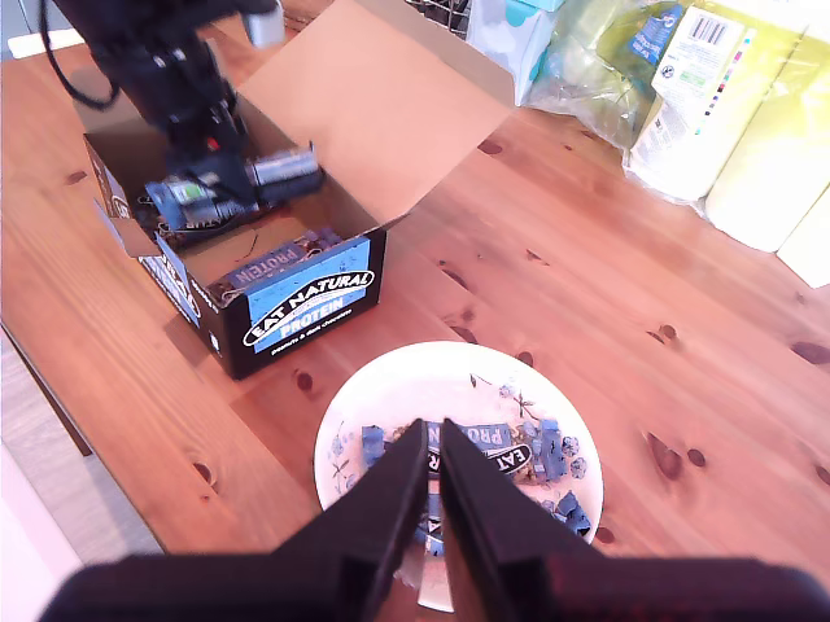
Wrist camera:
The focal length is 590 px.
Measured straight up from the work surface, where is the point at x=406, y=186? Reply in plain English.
Its height is 0.105 metres.
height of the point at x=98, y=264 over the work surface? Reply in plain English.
Its height is 0.000 metres.
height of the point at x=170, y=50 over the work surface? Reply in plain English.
Its height is 0.208 metres.
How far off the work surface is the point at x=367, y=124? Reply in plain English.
It's 0.116 metres up.
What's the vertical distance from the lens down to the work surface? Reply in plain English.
It's 0.391 metres up.
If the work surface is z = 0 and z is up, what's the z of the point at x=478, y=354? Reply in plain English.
Its height is 0.027 metres.
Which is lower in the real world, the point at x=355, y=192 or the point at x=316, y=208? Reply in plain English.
It's the point at x=316, y=208.
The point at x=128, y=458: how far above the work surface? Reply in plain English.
It's 0.000 metres up.
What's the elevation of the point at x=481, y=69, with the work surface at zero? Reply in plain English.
Its height is 0.172 metres.
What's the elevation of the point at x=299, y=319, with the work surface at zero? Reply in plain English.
It's 0.039 metres up.
